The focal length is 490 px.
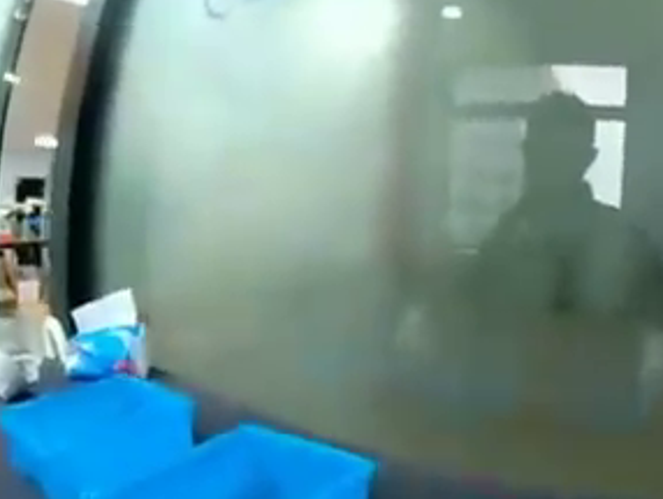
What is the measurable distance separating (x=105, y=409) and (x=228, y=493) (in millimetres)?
201

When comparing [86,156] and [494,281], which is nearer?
[494,281]

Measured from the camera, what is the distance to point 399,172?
453 mm

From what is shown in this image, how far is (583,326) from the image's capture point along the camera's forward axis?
351 mm

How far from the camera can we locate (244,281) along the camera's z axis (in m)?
0.586

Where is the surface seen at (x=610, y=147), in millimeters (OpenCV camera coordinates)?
(213, -86, 336)

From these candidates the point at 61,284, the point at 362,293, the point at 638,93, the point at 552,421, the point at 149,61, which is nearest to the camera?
the point at 638,93

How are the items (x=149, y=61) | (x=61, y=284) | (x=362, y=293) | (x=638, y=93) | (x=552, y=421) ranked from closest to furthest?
(x=638, y=93) → (x=552, y=421) → (x=362, y=293) → (x=149, y=61) → (x=61, y=284)

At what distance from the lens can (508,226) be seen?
1.278 feet

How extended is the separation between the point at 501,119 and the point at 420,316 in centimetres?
19.1

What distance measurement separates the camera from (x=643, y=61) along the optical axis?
1.039 ft

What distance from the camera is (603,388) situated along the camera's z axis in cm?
34.0

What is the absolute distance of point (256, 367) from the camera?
58.1 centimetres

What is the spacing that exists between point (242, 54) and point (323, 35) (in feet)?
0.438

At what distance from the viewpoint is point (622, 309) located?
33.1 centimetres

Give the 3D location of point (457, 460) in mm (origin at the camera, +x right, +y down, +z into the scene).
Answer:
(112, 200, 423)

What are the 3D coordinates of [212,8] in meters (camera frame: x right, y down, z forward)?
(-0.195, -0.344, 0.644)

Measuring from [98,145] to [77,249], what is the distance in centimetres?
18.6

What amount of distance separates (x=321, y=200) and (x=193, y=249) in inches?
8.99

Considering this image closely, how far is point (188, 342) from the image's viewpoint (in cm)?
66.6

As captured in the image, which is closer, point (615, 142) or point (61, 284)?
point (615, 142)

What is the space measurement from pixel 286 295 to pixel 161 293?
10.36 inches

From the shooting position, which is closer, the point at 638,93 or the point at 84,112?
the point at 638,93
